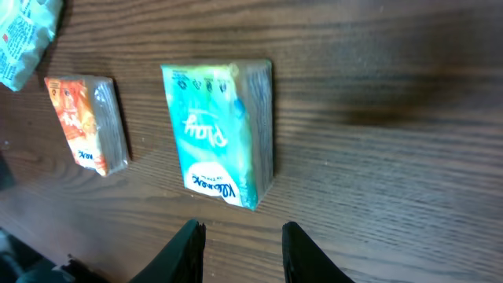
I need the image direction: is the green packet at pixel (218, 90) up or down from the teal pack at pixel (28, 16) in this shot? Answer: down
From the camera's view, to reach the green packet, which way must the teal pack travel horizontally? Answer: right
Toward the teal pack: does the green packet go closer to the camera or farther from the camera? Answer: farther
